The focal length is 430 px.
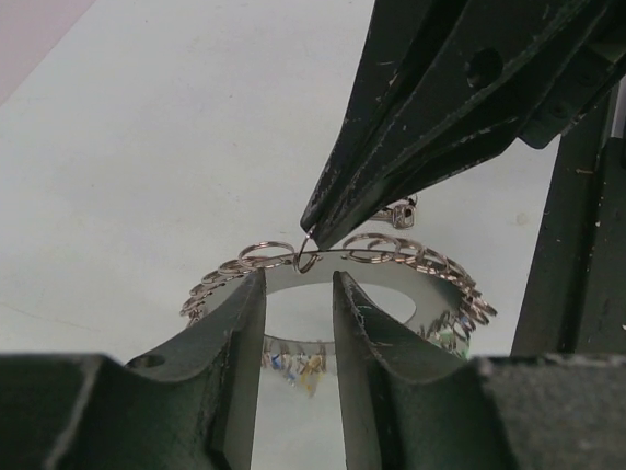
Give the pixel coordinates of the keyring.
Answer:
(389, 252)

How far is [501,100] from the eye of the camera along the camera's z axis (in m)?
0.15

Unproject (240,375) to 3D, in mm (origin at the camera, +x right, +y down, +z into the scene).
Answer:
(-16, 30, 91)

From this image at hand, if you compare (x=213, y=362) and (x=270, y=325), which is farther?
(x=270, y=325)

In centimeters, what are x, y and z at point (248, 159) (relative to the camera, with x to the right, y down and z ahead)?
(-7.1, -8.4, 47.2)

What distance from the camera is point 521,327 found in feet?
1.13

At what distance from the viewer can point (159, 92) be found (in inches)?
21.68

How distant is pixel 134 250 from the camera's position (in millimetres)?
440

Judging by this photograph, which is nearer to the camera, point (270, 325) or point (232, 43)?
point (270, 325)

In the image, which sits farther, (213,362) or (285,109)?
(285,109)

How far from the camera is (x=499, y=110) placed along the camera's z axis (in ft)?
0.49

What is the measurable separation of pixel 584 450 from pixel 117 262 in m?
0.46

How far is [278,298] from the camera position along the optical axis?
387 millimetres

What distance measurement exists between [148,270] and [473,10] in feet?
1.29

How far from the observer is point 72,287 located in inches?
16.89

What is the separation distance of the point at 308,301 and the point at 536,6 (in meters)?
0.31

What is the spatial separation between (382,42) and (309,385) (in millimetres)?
286

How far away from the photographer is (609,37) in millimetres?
124
